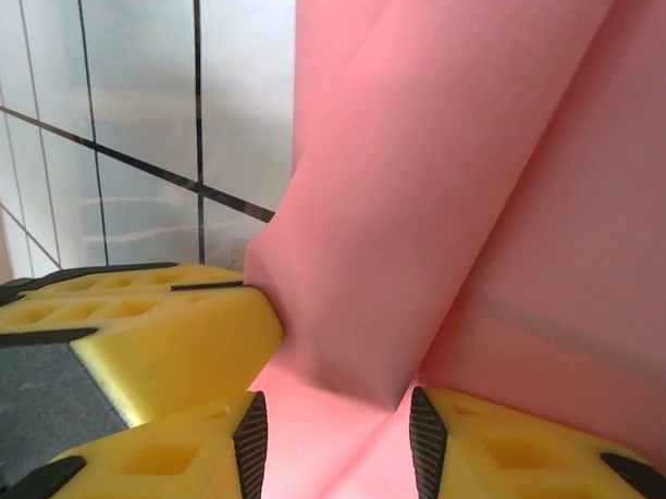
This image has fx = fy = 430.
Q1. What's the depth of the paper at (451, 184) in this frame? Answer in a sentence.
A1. The camera is separated from the paper at (451, 184) by 3.2 in.

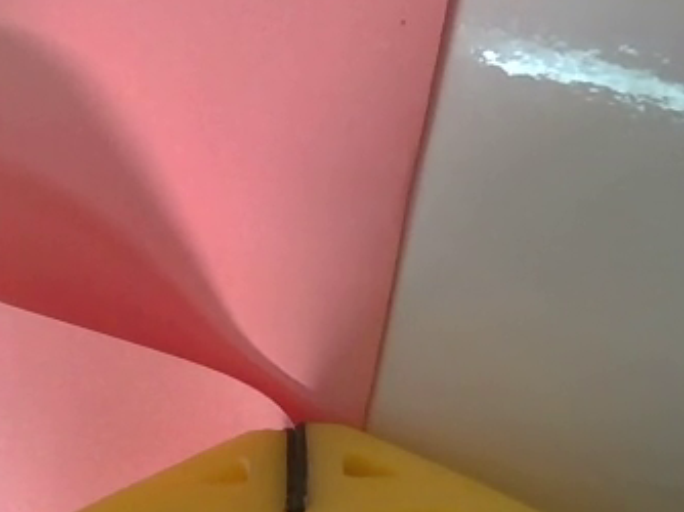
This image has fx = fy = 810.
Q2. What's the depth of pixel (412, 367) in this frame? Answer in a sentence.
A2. The camera is separated from pixel (412, 367) by 3.6 in.

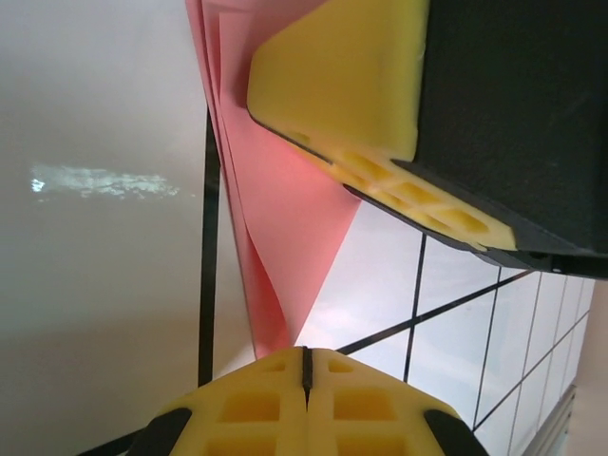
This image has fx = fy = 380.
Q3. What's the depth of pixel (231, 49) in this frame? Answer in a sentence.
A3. The camera is separated from pixel (231, 49) by 3.2 in.

